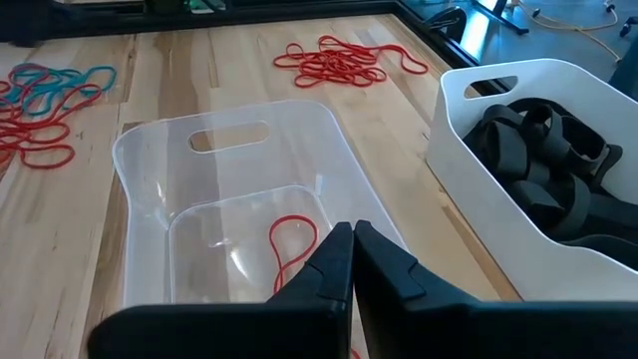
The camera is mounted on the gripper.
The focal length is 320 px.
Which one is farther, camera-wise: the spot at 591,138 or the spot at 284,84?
spot at 284,84
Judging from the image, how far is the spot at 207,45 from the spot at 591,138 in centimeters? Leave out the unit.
45.2
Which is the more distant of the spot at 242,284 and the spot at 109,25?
spot at 109,25
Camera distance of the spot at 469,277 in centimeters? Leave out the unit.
23.1
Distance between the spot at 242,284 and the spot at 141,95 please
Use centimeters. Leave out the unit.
26.9
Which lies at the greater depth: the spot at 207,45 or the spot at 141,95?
spot at 207,45
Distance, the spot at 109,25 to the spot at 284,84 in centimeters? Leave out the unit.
28.4
